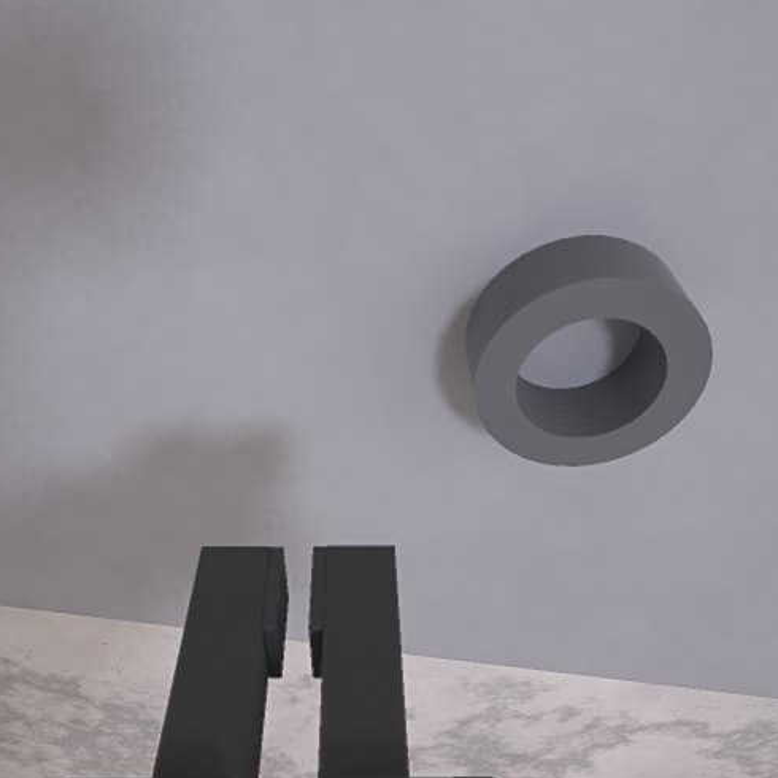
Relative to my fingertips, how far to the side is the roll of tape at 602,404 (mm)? 69 millimeters to the right, roughly.
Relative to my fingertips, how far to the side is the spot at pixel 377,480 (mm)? 16 millimeters to the right, roughly.
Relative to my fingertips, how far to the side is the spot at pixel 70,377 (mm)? 62 millimeters to the left, roughly.
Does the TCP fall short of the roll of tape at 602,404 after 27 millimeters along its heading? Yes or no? Yes.
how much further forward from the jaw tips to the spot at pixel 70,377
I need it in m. 0.07 meters in the pointing direction.
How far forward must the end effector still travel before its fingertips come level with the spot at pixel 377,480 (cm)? Looks like 6 centimeters.
